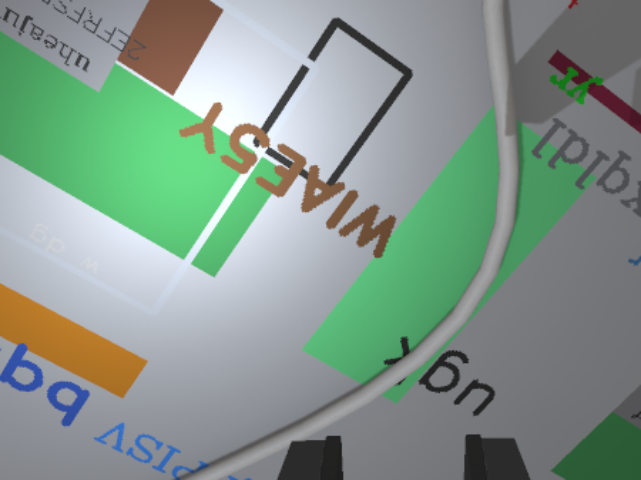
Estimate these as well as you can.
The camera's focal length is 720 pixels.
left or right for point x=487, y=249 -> Point x=487, y=249? right.
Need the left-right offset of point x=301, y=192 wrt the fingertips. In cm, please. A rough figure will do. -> Around 3 cm to the left.
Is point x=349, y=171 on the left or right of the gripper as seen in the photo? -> For point x=349, y=171, it's left.
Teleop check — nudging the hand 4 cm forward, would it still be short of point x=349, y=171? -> Yes.
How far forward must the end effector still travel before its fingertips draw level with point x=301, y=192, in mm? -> Point x=301, y=192 is 90 mm ahead.
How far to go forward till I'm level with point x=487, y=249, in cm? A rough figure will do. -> Approx. 9 cm.
